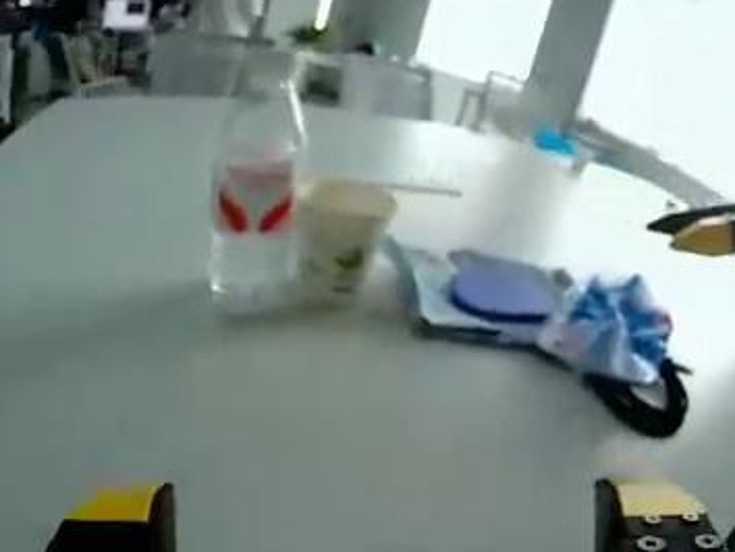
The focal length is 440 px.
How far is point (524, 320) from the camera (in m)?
0.366
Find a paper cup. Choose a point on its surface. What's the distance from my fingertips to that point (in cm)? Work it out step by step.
Where the fingertips would meet: at (363, 467), depth ~ 12.4 cm
Paper cup: at (341, 214), depth ~ 28.2 cm
Forward = object depth - fingertip depth = 28.2 - 12.4 = 15.8 cm
Right of the fingertips ~ -1.7 cm
Down from the fingertips ~ -10.4 cm
Total distance = sqrt(forward**2 + right**2 + down**2) = sqrt(15.8**2 + (-1.7)**2 + (-10.4)**2) = 19.0 cm
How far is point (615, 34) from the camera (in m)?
2.197
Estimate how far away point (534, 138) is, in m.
1.912
